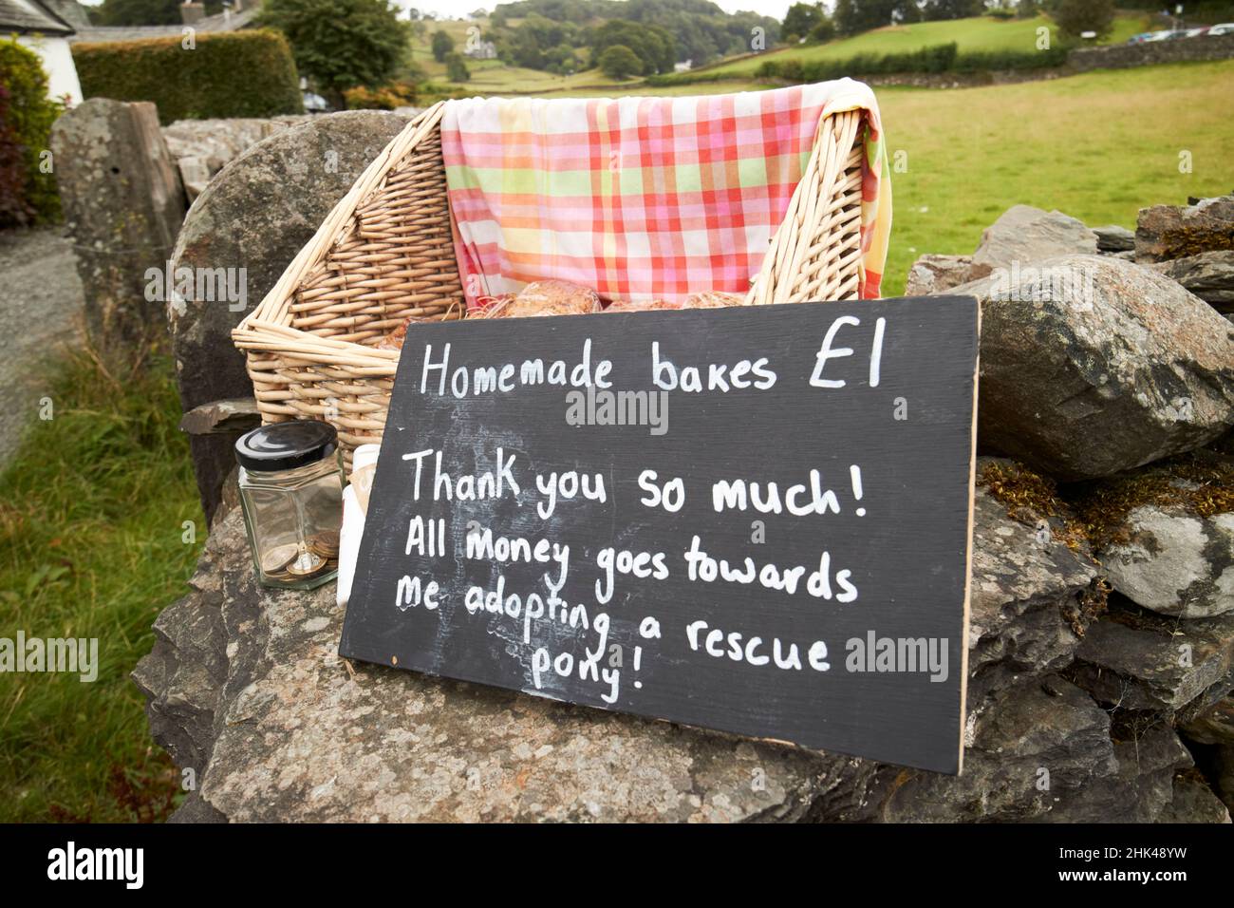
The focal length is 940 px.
Query: how wide would u say the glass jar at (291, 501) is
Roughly is fine.
Result: ~0.07 meters.
Query: Out of the plaid cloth at (645, 187) and the black jar lid at (287, 444), which one is the farther away?
Result: The plaid cloth.
Query: How long is it, the glass jar at (291, 501)? Roughly is fine.
Result: ~0.12 meters.
Query: How long is the black jar lid at (287, 444), as best you can tell? Roughly is fine.
Result: ~0.07 meters.
Query: Judging from the image, how far is the plaid cloth at (645, 187) from the glass jar at (291, 501)? Roughly is fine.
Result: ~0.44 meters.
Query: In three-dimensional space, how far apart are the black jar lid at (287, 444) and the baked good at (547, 300)? Roughly is fine.
Result: ~0.30 meters.
Query: Guess the length of the baked good at (547, 300). Roughly is fine.
Result: ~0.11 meters.
